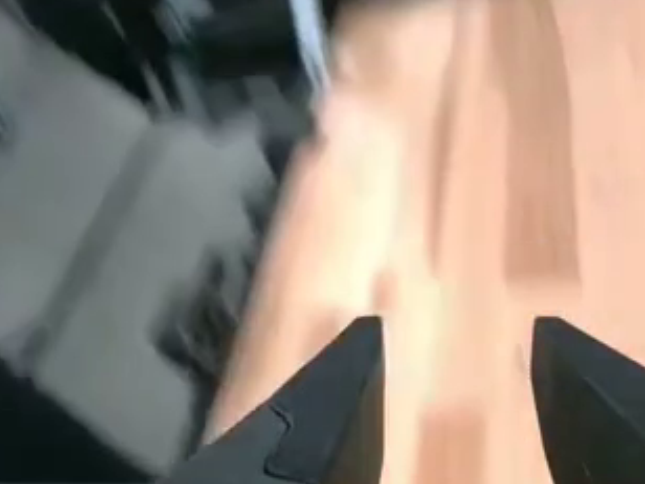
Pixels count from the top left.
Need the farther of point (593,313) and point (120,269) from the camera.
point (120,269)

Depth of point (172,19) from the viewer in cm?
82.6

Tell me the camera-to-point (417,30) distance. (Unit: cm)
64.2

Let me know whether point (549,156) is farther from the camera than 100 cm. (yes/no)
No

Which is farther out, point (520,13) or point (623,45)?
point (520,13)

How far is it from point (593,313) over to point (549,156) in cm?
13.4

